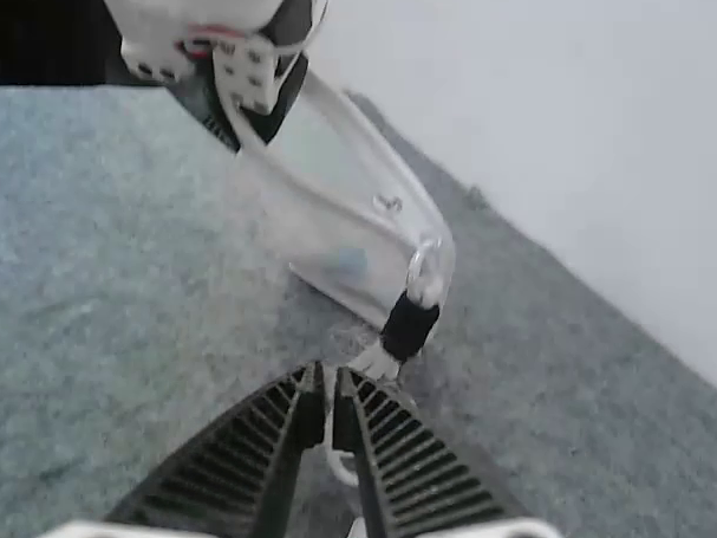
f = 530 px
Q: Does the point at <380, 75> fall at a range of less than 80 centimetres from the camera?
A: yes
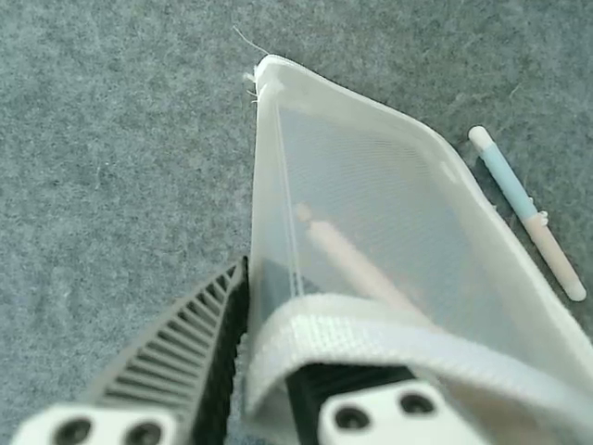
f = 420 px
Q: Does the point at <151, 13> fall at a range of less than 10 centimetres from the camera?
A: no
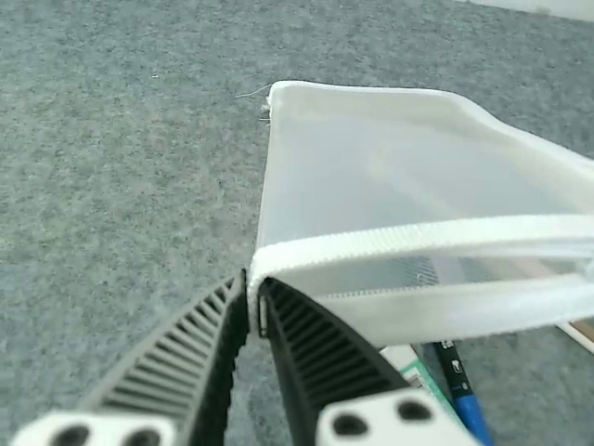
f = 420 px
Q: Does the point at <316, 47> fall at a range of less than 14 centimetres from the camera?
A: no
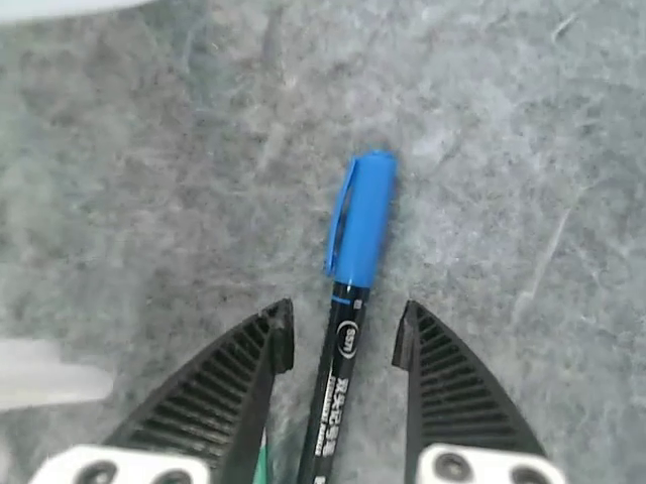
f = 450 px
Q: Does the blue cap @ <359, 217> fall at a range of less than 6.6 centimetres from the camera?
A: no
